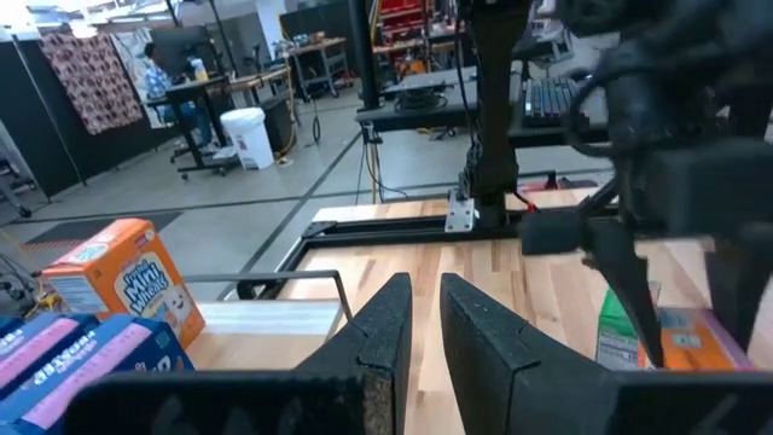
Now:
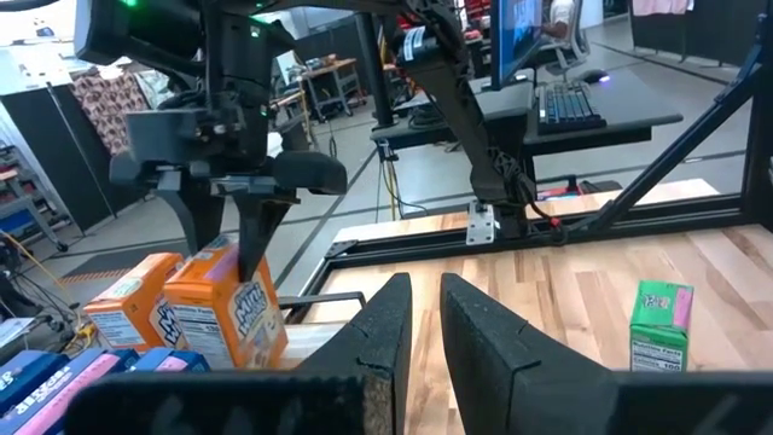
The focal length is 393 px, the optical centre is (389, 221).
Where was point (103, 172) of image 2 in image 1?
[72, 136]
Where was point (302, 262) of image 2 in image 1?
[279, 240]
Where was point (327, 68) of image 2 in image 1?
[315, 46]
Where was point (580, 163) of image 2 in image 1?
[560, 160]
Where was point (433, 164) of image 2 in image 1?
[416, 152]
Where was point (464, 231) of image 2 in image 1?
[443, 218]
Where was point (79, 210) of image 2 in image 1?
[44, 175]
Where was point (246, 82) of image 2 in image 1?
moved
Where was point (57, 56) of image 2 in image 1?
[25, 8]
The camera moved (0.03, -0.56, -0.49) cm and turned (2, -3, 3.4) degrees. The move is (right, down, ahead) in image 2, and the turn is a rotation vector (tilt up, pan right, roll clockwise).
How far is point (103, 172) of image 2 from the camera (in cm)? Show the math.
Same point in image 1: (72, 136)
Lens distortion: small
Corrected for the turn = (72, 136) rotated by (-2, 3, -3.4) degrees = (103, 171)
Parallax in y = 171 - 172 = -1 px, too small to triangulate
Estimated depth ~ 472.7 cm
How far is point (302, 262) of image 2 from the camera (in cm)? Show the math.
Same point in image 1: (279, 240)
Lens distortion: small
Corrected for the turn = (279, 240) rotated by (-2, 3, -3.4) degrees = (302, 259)
Parallax in y = 259 - 262 = -3 px, too small to triangulate
Estimated depth ~ 269.1 cm
